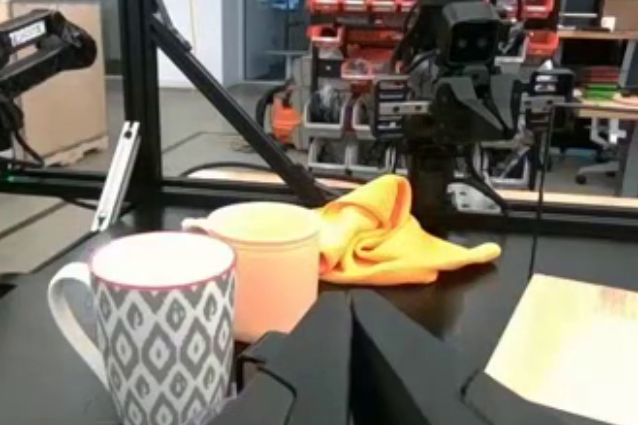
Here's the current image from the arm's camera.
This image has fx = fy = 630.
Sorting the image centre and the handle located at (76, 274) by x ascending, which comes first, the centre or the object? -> the object
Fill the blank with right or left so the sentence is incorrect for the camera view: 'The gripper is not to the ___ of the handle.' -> right
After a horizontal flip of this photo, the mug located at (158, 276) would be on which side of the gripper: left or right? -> right
